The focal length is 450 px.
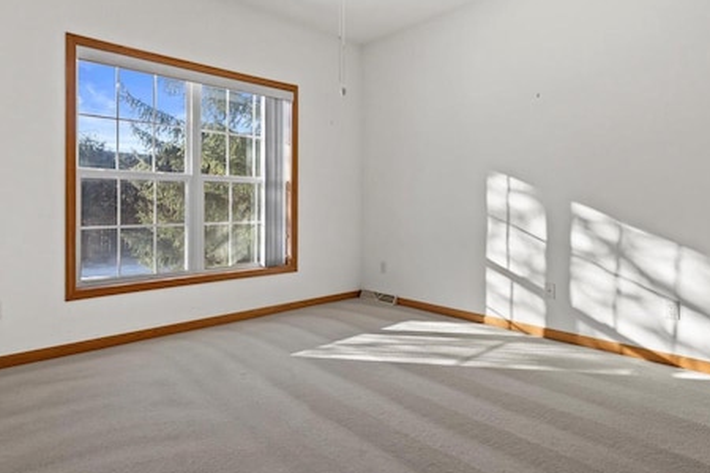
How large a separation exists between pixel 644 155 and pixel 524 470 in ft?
7.65

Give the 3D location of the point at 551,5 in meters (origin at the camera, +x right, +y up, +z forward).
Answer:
(1.54, 1.83, 3.49)

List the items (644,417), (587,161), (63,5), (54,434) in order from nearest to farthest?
(54,434) < (644,417) < (63,5) < (587,161)

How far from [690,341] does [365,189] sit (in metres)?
3.09

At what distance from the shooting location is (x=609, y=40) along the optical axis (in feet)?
10.6

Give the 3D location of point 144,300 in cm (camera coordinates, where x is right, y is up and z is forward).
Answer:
(-164, -49, 341)

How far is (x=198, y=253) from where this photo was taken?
379 centimetres

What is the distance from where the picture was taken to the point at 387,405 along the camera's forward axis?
2.44 meters

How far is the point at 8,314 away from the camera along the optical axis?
277 centimetres

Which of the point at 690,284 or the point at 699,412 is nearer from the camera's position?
the point at 699,412

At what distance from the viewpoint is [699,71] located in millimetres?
2891

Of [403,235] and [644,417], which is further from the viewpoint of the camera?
[403,235]

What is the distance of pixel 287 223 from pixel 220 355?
1.66m

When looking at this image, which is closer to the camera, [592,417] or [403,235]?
[592,417]

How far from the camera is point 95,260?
3.24 m

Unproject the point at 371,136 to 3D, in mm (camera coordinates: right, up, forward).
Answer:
(170, 1128, 4928)

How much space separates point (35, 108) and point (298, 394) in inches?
98.7

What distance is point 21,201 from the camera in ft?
9.07

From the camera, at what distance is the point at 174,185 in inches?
144

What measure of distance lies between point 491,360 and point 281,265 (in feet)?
6.96

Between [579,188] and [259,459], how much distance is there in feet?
9.52

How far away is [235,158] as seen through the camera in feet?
13.4

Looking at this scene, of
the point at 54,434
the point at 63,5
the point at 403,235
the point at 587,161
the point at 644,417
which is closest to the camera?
the point at 54,434
